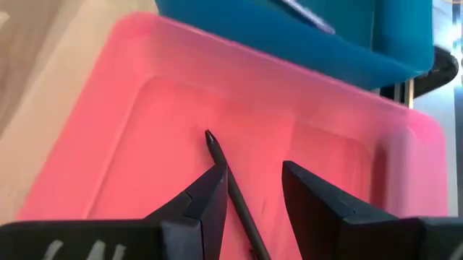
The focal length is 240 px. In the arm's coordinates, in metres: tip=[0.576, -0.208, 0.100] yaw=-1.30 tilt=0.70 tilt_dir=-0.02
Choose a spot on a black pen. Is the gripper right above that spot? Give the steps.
Black pen: at (249, 224)
Spot straight below the gripper: (219, 185)
Error right in the image ≈ 0.025 m
Error up in the image ≈ -0.033 m
Image right, in the arm's axes = (cos(yaw), sin(yaw)) = (cos(-1.30), sin(-1.30)) = (0.267, -0.964)
Image up, in the arm's axes = (-sin(yaw), cos(yaw)) = (0.964, 0.267)
Move = error right × image right + error up × image up = 0.025 × (0.267, -0.964) + (-0.033) × (0.964, 0.267) = (-0.025, -0.033) m
New position = tip + move = (0.576, -0.208) + (-0.025, -0.033) = (0.551, -0.241) m
Length of the move = √((-0.025)² + (-0.033)²) = 0.041 m
Lined up (within 0.02 m)? 0.041 ≥ 0.02, so no
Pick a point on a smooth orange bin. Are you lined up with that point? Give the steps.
Smooth orange bin: at (179, 83)
Spot straight below the gripper: (219, 185)
Error right in the image ≈ -0.042 m
Error up in the image ≈ 0.092 m
Image right, in the arm's axes = (cos(yaw), sin(yaw)) = (cos(-1.30), sin(-1.30)) = (0.267, -0.964)
Image up, in the arm's axes = (-sin(yaw), cos(yaw)) = (0.964, 0.267)
Move = error right × image right + error up × image up = -0.042 × (0.267, -0.964) + 0.092 × (0.964, 0.267) = (0.077, 0.065) m
New position = tip + move = (0.576, -0.208) + (0.077, 0.065) = (0.653, -0.143) m
Length of the move = √(0.077² + 0.065²) = 0.101 m
Lined up (within 0.02 m)? 0.101 ≥ 0.02, so no
